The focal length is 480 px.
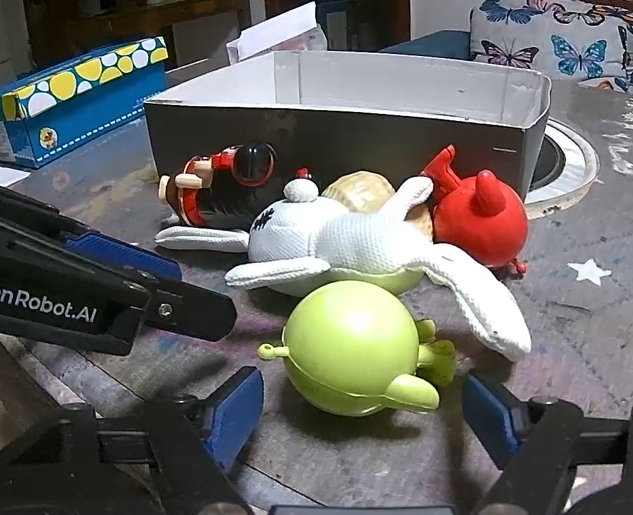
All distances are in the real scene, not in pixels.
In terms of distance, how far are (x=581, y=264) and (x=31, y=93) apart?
53.5cm

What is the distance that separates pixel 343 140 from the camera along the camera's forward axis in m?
0.280

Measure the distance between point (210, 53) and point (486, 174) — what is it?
2.967m

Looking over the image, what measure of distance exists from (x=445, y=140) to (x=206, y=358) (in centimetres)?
16.9

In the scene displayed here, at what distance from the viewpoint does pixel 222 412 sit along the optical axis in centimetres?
10.5

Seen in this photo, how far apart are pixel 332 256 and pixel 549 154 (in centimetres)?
28.7

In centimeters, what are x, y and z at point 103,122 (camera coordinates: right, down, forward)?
(-26.7, -16.6, 53.7)

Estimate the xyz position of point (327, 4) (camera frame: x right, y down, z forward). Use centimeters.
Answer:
(4.8, -186.7, 318.5)

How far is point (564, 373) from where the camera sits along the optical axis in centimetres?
18.4

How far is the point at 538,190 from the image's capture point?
324 millimetres

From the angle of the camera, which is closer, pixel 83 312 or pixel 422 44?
pixel 83 312

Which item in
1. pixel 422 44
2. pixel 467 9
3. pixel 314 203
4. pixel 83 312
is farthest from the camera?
pixel 467 9

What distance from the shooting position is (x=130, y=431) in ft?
0.284

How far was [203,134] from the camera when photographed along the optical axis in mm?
329

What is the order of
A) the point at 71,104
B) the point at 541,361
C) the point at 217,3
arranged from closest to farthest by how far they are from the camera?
the point at 541,361, the point at 71,104, the point at 217,3

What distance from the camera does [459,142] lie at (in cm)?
24.9

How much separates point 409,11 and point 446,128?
2.165m

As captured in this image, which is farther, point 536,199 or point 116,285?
point 536,199

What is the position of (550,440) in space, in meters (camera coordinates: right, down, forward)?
(0.042, 0.034, 0.076)

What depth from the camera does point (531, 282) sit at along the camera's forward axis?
9.31 inches

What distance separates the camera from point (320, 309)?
0.162m

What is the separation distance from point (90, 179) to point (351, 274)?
335 mm

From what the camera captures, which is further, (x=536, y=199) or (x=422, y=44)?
(x=422, y=44)
